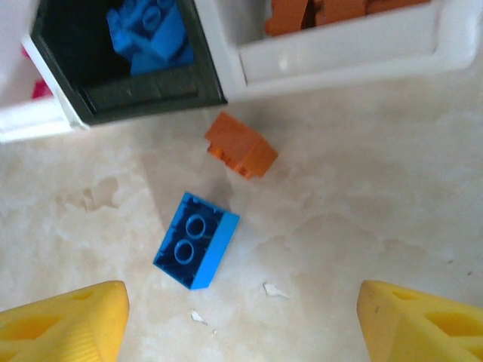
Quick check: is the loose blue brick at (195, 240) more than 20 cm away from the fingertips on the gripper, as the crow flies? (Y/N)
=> N
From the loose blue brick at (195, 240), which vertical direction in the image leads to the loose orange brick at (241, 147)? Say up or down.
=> up
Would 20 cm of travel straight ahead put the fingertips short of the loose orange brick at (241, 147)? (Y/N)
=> N
